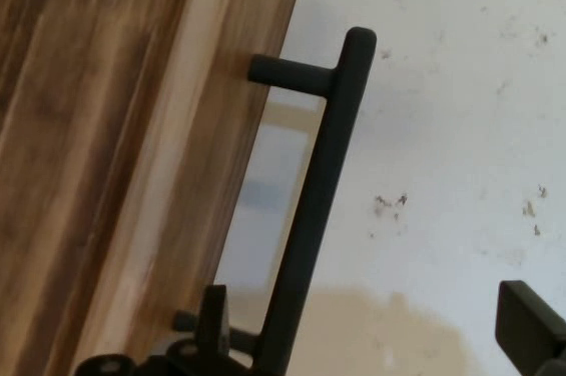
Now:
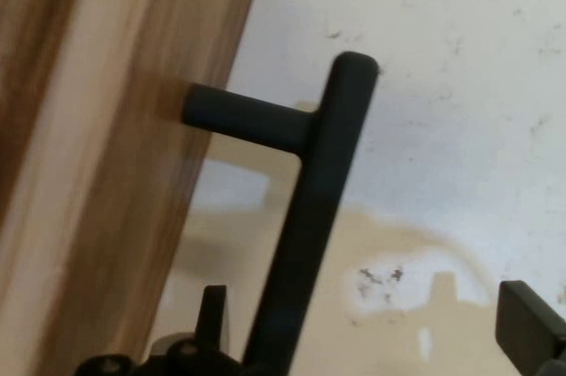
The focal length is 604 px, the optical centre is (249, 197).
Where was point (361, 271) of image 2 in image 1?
[376, 198]
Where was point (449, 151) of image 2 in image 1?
[438, 109]
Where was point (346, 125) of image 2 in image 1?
[355, 74]
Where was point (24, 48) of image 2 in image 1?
[166, 14]
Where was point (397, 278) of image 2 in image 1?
[402, 202]
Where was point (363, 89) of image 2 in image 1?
[366, 51]
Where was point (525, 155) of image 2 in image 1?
[494, 109]
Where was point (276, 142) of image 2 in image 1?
[310, 88]
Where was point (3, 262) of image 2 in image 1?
[153, 136]
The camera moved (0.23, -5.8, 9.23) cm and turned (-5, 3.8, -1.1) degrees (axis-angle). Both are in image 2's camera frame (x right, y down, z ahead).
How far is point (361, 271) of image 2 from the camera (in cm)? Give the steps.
Same point in image 1: (376, 198)
Lens distortion: small
Corrected for the turn = (376, 198) rotated by (5, -3.8, 1.1) degrees = (335, 147)
Disparity in y = 147 - 271 = -124 px
Pixels from centre = 147 - 197 = -50 px
Depth = (focal length · move down - pixels from centre · move ahead) / disparity = (604 · (-5.8) - (-50) · 9.23) / (-124) = (-3503.2 - (-461.5)) / (-124) = -3041.7 / (-124) = 24.5 cm
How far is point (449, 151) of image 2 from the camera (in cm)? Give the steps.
Same point in image 1: (438, 109)
Lens distortion: small
Corrected for the turn = (438, 109) rotated by (5, -3.8, 1.1) degrees = (400, 60)
Disparity in y = 60 - 151 = -91 px
Pixels from centre = 60 - 197 = -137 px
Depth = (focal length · move down - pixels from centre · move ahead) / disparity = (604 · (-5.8) - (-137) · 9.23) / (-91) = (-3503.2 - (-1264.51)) / (-91) = -2238.69 / (-91) = 24.6 cm
